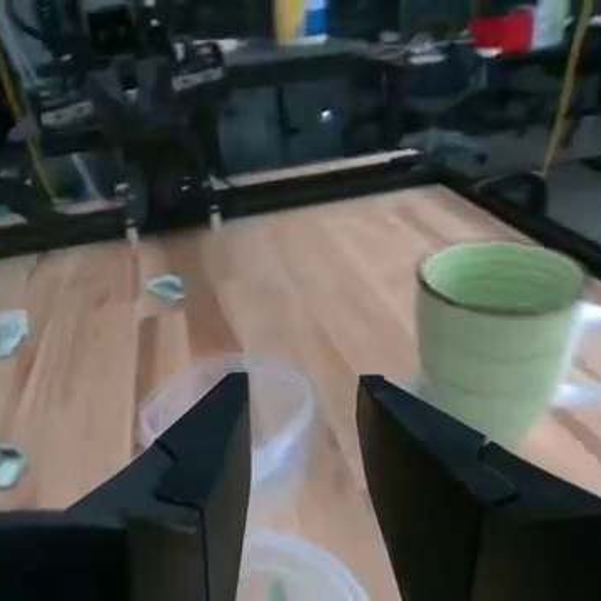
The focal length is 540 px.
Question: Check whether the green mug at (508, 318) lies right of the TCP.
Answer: Yes.

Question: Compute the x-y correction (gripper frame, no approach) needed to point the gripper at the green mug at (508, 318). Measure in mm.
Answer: right by 108; down by 42

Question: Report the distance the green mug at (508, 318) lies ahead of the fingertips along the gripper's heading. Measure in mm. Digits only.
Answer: 144

